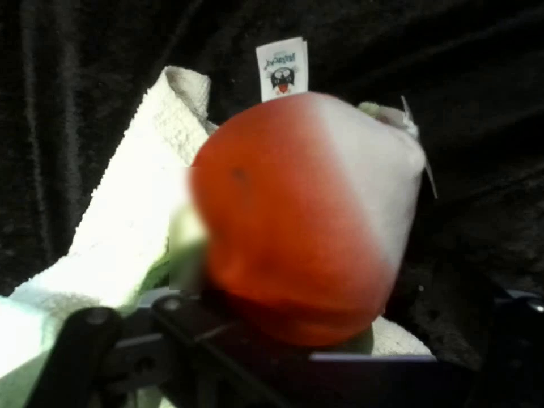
What's the distance from my viewpoint to the point at x=144, y=124? A rough figure will do. Tell me briefly.
=> I'd estimate 17 centimetres.
How much larger is the depth of the point at x=162, y=126 than that of the point at x=98, y=361? A rough figure will do. Tell me briefly.
=> 8 centimetres more distance.
Is it the case that the point at x=108, y=80 lies farther from the camera than the point at x=94, y=345? (Y/N)
=> Y
How far is the point at x=309, y=136 from the point at x=162, y=126? A rough figure will do. Tell me briefly.
=> The distance is about 8 centimetres.
Length of the straight line joining the point at x=540, y=290 and the point at x=98, y=361? A rough figure will do. Tell me briefly.
=> approx 19 centimetres
If I drew a straight line from the point at x=144, y=124 to the point at x=94, y=345, how long would it be? A rough figure will do. Tell me briefly.
=> About 10 centimetres apart.
Can you tell how far the point at x=540, y=290 is from the camera? A rough figure will do. Tell me briefly.
=> About 19 centimetres.
